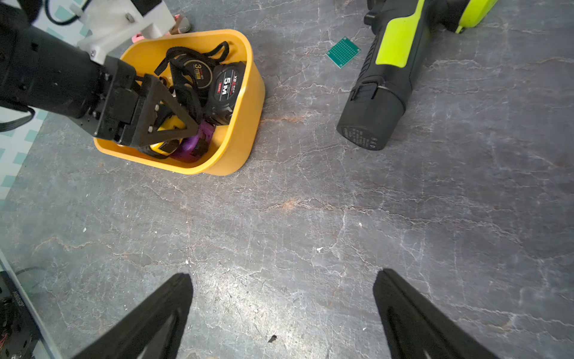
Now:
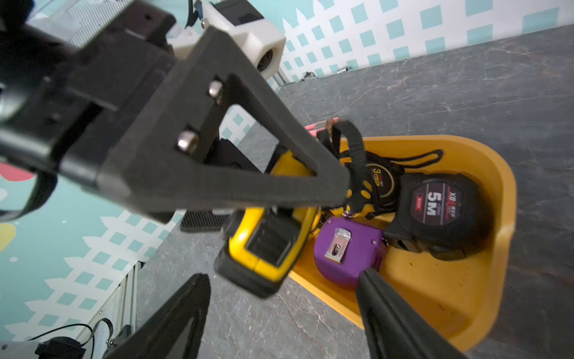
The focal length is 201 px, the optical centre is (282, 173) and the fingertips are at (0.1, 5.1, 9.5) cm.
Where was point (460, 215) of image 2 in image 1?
[236, 90]
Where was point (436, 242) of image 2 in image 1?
[225, 111]
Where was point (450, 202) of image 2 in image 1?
[233, 83]
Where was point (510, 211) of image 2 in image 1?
[246, 77]
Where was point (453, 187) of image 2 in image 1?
[236, 72]
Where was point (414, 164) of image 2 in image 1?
[220, 57]
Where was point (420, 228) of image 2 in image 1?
[218, 104]
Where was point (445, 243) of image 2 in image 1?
[229, 111]
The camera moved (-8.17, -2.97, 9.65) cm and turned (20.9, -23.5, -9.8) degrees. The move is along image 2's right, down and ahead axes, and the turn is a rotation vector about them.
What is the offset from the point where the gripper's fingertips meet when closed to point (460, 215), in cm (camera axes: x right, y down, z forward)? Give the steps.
In image 1: (236, 90)
Lens distortion: small
With the camera's turn undone = (236, 90) rotated by (-20.9, 23.5, 9.8) degrees = (328, 169)
Disparity in x = 328 - 460 = -132 px
Pixels from centre = 328 - 282 = 46 px
Depth = (focal length * move right - pixels from centre * move ahead) / disparity = (201 * (-8.17) - 46 * 9.65) / (-132) = (-1642.17 - 443.9) / (-132) = -2086.07 / (-132) = 15.8 cm
Right of the camera ~ 14.1 cm
Down from the camera ~ 3.1 cm
Offset = (right, down, depth) - fingertips = (14.1, 3.1, 15.8) - (0.1, 5.1, 9.5) = (14.0, -2.0, 6.3) cm
Between the fingers? no
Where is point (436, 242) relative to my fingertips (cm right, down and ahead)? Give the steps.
In image 1: (225, 111)
Lens distortion: small
With the camera's turn undone = (225, 111) rotated by (-20.9, 23.5, 9.8) degrees = (315, 186)
Disparity in x = 315 - 436 = -121 px
Pixels from centre = 315 - 282 = 33 px
Depth = (focal length * move right - pixels from centre * move ahead) / disparity = (201 * (-8.17) - 33 * 9.65) / (-121) = (-1642.17 - 318.45) / (-121) = -1960.62 / (-121) = 16.2 cm
Right of the camera ~ 12.5 cm
Down from the camera ~ 5.2 cm
Offset = (right, down, depth) - fingertips = (12.5, 5.2, 16.2) - (0.1, 5.1, 9.5) = (12.4, 0.1, 6.7) cm
Between the fingers? no
